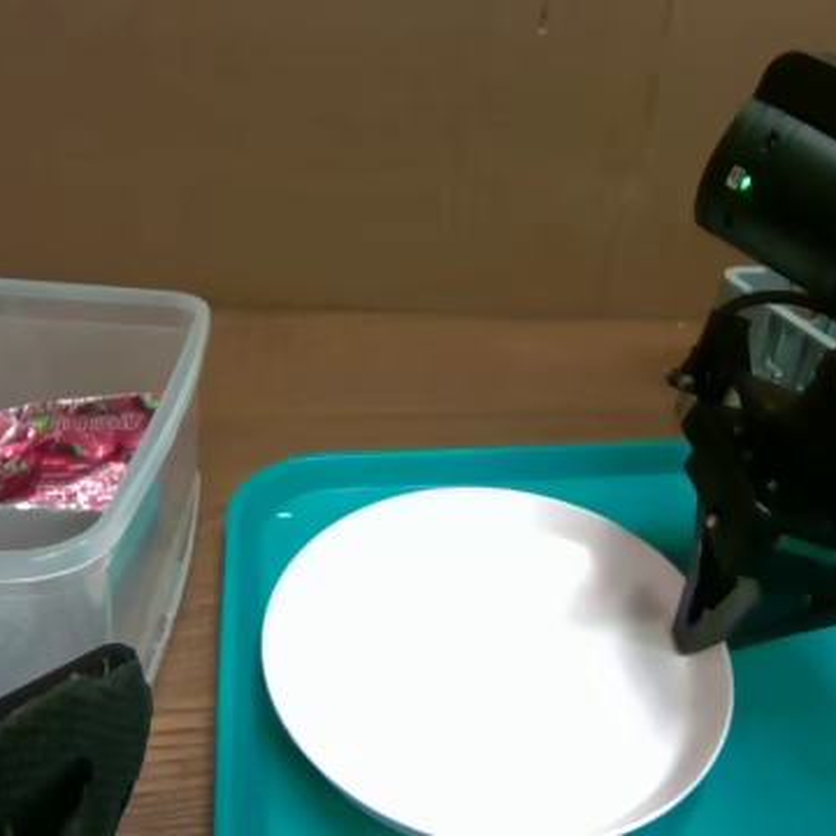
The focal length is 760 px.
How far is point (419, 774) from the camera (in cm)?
26.3
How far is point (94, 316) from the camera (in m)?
0.331
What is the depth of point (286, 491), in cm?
38.8
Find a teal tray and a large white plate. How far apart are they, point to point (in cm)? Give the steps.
Teal tray: at (793, 786), depth ≈ 28.5 cm
Large white plate: at (493, 700), depth ≈ 29.6 cm
Offset in the image plane ≈ 11.8 cm
Depth offset = 29.6 - 28.5 = 1.1 cm
Distance = √(offset in the image plane² + depth offset²) = √(11.8² + 1.1²) = 11.9 cm
